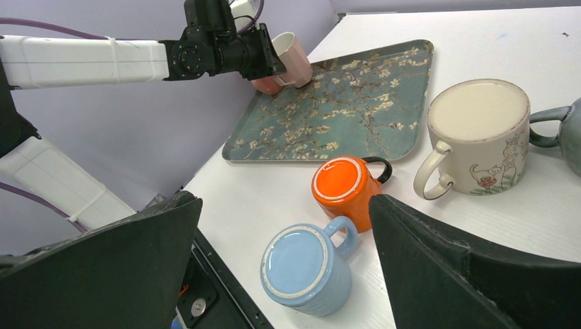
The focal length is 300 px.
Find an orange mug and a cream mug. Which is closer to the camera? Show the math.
Orange mug: at (346, 185), depth ≈ 39.1 cm
Cream mug: at (479, 129), depth ≈ 31.4 cm
Comparison: 31.4 < 39.1
Closer to the camera: cream mug
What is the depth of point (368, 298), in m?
0.373
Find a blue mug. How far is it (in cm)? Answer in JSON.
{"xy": [305, 267], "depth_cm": 35.0}
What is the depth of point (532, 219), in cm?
33.7
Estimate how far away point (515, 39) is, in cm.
50.1
